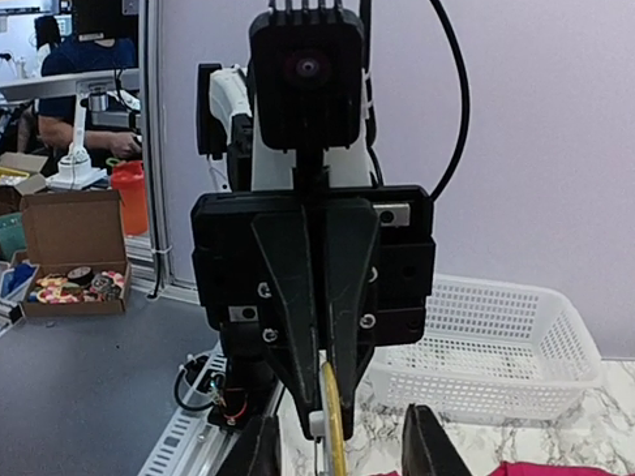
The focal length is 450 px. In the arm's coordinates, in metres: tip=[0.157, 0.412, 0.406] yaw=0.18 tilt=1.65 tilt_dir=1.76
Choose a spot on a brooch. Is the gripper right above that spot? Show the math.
Brooch: at (333, 446)
Going straight down, the gripper lands at: (331, 442)
Offset right in the picture ≈ 0.000 m
Offset up in the picture ≈ 0.000 m
Picture right, in the arm's axes = (cos(yaw), sin(yaw)) = (cos(0.18), sin(0.18)) = (0.984, 0.179)
Picture up, in the arm's axes = (-sin(yaw), cos(yaw)) = (-0.179, 0.984)
Move = offset right × picture right + offset up × picture up = 0.000 × (0.984, 0.179) + 0.000 × (-0.179, 0.984) = (0.000, 0.000) m
New position = tip + move = (0.157, 0.412) + (0.000, 0.000) = (0.157, 0.412) m
Distance to move = √(0.000² + 0.000²) = 0.000 m
Lined up (within 0.02 m)? 0.000 < 0.02, so yes
